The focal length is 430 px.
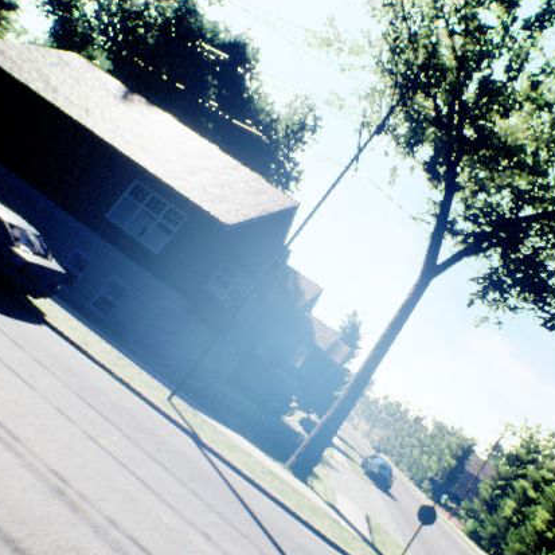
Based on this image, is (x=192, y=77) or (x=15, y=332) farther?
(x=192, y=77)

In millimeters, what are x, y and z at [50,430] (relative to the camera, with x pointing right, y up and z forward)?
(-3058, -2129, 6038)

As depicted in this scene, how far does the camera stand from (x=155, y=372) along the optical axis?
1381 centimetres

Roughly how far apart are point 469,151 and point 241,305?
12.4 m

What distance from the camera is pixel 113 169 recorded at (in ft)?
66.0

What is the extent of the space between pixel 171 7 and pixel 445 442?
67.9m

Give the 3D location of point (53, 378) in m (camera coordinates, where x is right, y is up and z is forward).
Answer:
(-3.95, -1.86, 8.01)

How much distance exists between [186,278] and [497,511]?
3510 centimetres

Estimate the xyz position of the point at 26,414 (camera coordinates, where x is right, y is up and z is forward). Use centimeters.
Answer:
(-336, -190, 606)

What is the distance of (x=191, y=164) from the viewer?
22.2 metres

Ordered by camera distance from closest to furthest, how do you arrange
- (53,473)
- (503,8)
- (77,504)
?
(77,504)
(53,473)
(503,8)

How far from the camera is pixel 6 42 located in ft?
81.7

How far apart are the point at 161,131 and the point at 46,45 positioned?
35.2 metres

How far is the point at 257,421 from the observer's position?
1677cm

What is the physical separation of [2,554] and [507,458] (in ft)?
154

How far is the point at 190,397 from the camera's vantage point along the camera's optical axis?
540 inches

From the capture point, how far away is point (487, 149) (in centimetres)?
1798

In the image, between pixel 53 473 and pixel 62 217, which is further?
pixel 62 217

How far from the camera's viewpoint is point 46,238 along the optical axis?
19.5 m

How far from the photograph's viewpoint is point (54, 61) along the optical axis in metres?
25.8

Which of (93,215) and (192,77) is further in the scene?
(192,77)

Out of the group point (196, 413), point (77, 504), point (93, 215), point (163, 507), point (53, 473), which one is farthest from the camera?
point (93, 215)

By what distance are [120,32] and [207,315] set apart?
3949 cm
